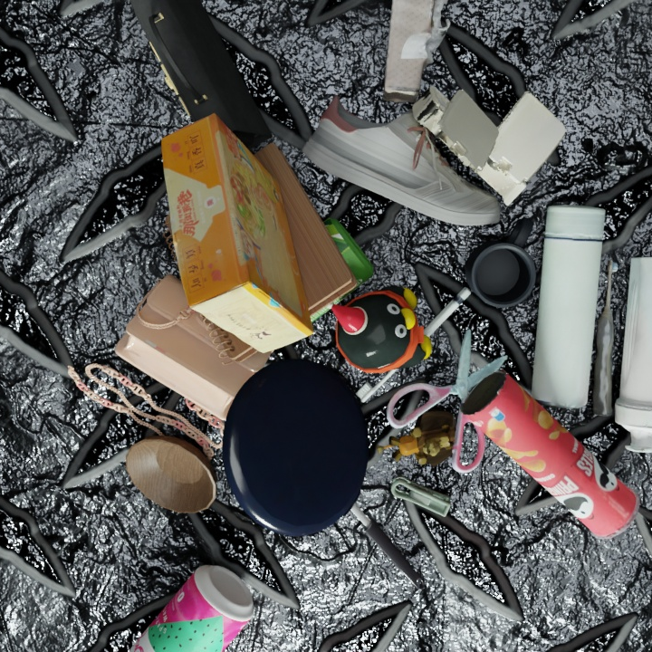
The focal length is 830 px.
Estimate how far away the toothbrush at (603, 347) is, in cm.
98.7
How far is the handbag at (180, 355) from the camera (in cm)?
98.9
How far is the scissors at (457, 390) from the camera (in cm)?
96.6
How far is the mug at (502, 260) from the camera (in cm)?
94.7
